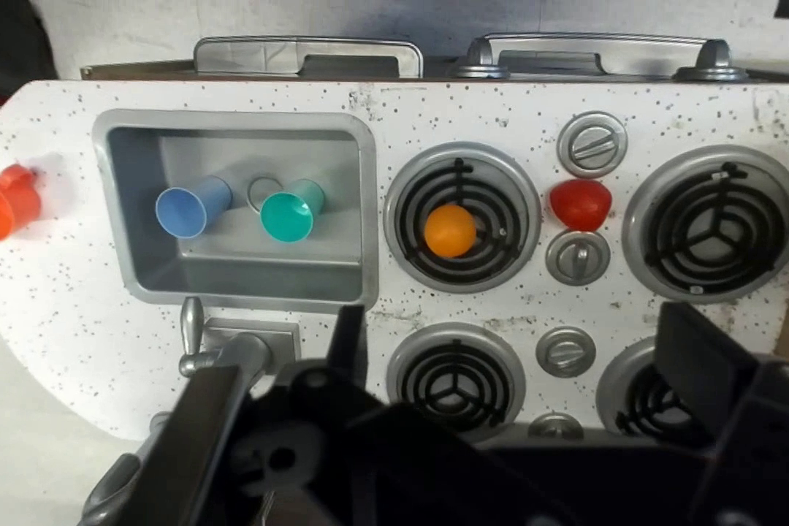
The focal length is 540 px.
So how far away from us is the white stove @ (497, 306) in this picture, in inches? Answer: 19.7 in
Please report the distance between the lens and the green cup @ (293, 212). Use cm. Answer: 49.6 cm
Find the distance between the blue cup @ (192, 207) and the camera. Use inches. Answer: 19.9 in
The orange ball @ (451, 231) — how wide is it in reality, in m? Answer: 0.044 m
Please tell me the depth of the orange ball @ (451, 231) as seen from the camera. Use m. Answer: 0.433 m
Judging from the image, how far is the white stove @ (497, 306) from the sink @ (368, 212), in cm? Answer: 14.8 cm
